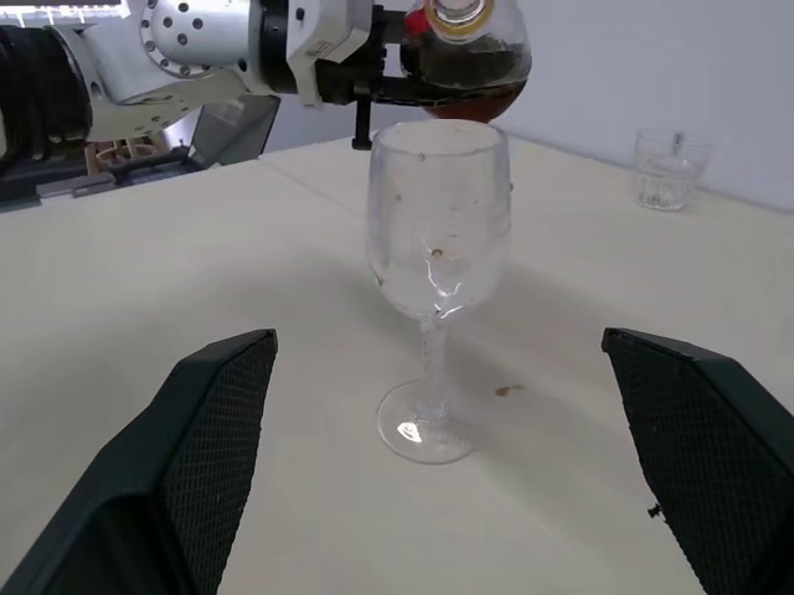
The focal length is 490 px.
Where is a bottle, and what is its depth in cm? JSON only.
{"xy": [462, 44], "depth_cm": 23.8}
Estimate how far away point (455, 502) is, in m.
0.260
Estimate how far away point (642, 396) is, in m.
0.089
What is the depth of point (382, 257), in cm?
22.4
